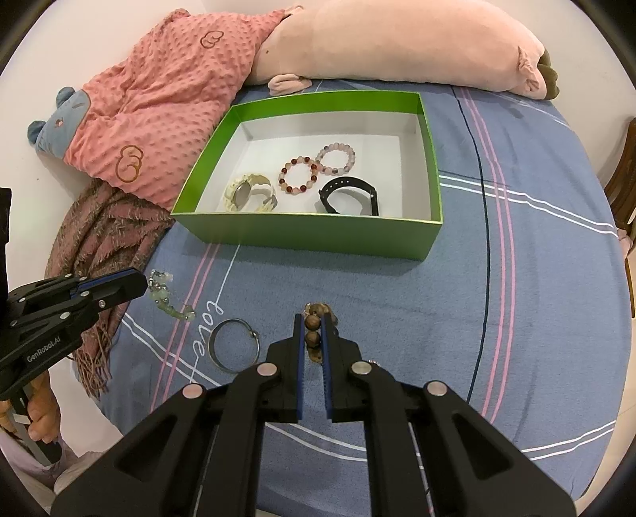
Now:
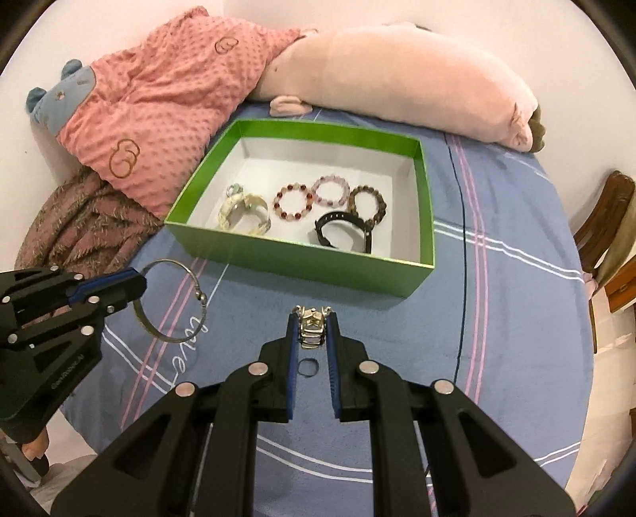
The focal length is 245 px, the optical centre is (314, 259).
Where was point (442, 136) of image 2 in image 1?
[449, 89]
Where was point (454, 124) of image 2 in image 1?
[458, 76]
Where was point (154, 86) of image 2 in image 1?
[148, 92]
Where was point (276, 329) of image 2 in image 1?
[287, 307]
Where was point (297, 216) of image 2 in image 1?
[302, 188]
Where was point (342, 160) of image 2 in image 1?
[343, 126]
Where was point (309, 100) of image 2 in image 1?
[305, 75]
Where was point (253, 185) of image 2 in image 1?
[258, 165]
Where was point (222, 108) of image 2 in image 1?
[220, 98]
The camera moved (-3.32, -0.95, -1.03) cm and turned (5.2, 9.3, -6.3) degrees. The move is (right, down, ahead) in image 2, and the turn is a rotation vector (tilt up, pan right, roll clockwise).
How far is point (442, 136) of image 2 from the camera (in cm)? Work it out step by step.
Match in image 1: (449, 89)
Lens distortion: too large to triangulate
Estimated depth ≈ 42.3 cm
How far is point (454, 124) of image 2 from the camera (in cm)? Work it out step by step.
Match in image 1: (458, 76)
Lens distortion: too large to triangulate
Estimated depth ≈ 37.7 cm
